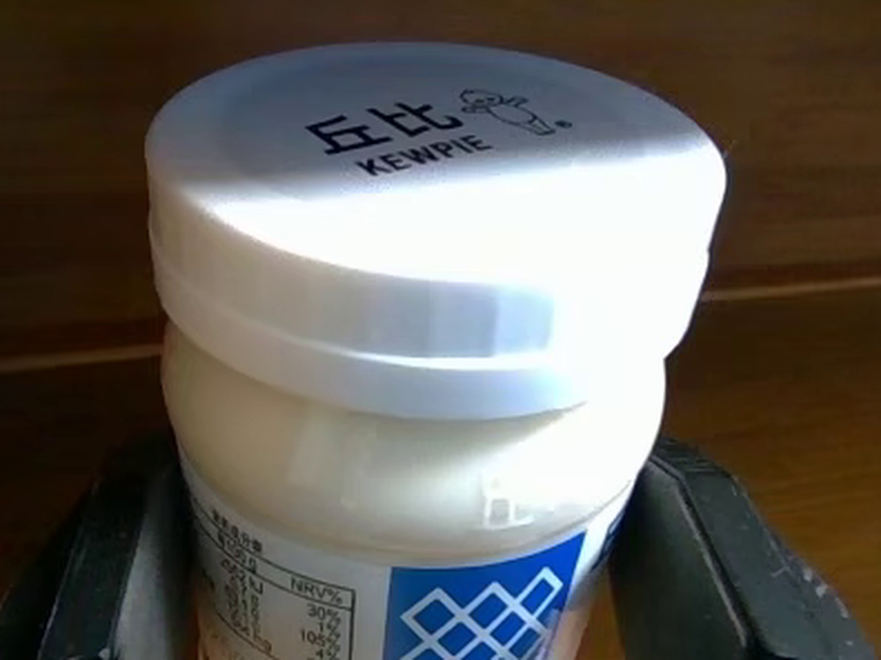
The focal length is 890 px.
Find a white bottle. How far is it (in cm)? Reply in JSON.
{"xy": [432, 250], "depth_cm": 6.3}
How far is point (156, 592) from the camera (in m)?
0.085
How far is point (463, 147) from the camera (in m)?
0.077
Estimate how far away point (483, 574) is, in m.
0.078
